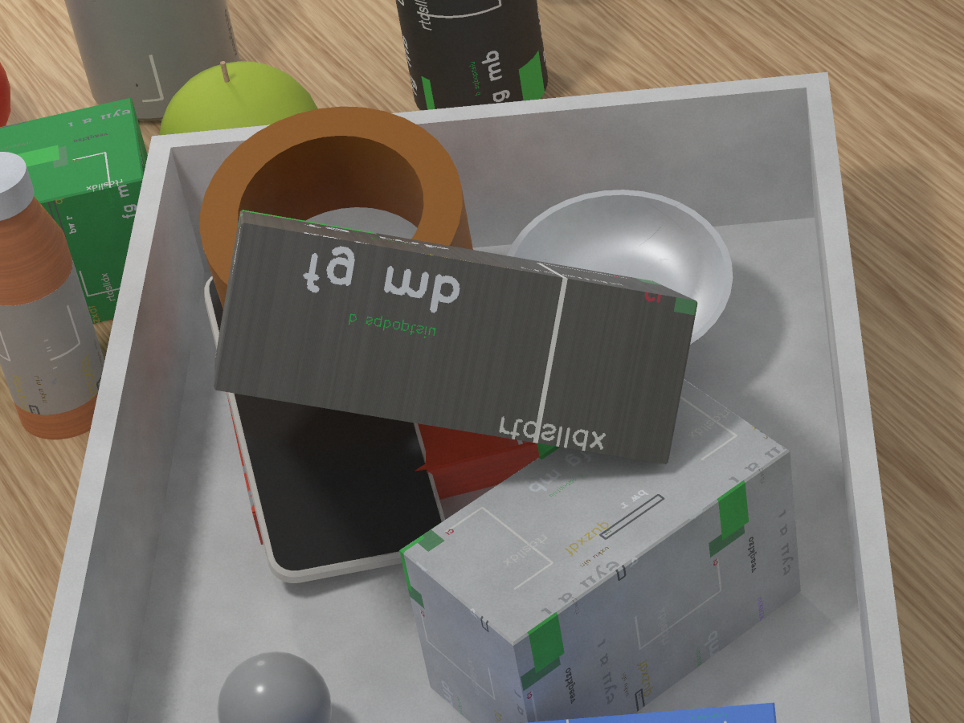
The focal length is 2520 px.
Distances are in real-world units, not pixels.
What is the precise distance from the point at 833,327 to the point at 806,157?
0.502 feet

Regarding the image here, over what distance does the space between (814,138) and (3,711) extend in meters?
0.406

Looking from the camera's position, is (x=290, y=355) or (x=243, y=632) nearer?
(x=290, y=355)

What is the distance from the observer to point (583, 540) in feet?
2.940

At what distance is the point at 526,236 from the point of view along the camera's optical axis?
42.15 inches

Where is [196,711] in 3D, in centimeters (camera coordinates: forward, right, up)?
(96.3, -10.9, -13.4)

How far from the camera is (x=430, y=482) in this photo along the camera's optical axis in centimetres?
101.7

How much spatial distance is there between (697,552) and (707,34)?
0.418 metres

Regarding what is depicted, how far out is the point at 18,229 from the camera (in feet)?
3.376

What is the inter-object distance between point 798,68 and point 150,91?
0.319 m

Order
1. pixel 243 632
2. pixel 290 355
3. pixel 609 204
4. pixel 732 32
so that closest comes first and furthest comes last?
pixel 290 355 < pixel 243 632 < pixel 609 204 < pixel 732 32

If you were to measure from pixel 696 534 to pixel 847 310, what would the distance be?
127 mm

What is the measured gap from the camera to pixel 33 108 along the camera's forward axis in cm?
128.8

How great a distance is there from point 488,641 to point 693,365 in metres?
0.230

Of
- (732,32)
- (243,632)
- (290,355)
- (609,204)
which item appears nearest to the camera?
(290,355)

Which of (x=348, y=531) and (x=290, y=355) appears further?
(x=348, y=531)

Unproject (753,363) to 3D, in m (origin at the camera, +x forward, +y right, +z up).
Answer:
(1.066, 0.115, -0.001)

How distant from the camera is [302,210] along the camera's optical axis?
1072 mm

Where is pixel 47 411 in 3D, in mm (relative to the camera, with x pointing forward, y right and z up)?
(1084, -187, -22)

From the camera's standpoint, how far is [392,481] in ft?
3.333

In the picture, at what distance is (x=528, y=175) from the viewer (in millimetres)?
1122

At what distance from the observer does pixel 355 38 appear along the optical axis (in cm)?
129.6
